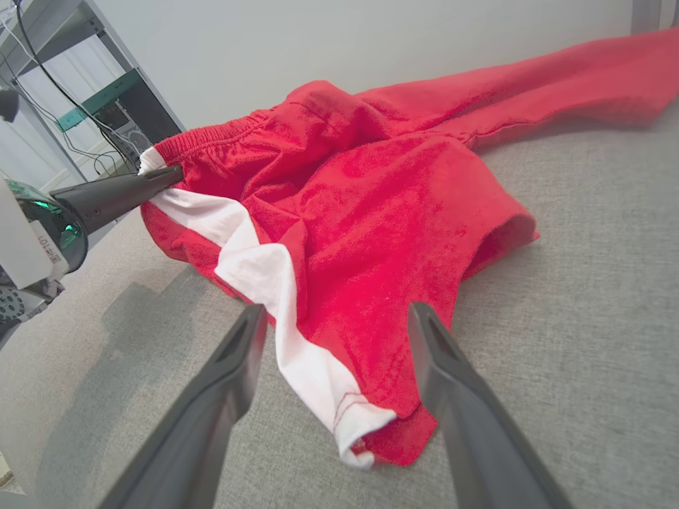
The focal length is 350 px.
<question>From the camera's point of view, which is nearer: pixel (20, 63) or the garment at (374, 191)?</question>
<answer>Looks like the garment at (374, 191).</answer>
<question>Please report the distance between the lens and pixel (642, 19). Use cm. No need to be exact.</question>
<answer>Maybe 45 centimetres.</answer>
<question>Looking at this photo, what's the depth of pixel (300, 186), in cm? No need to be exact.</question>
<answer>Around 27 centimetres.</answer>
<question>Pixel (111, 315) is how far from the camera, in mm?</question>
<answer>Maybe 307 millimetres.</answer>
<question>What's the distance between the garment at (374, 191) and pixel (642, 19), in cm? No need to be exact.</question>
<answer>Roughly 54 centimetres in a straight line.</answer>
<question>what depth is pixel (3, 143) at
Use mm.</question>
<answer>About 1664 millimetres from the camera.</answer>
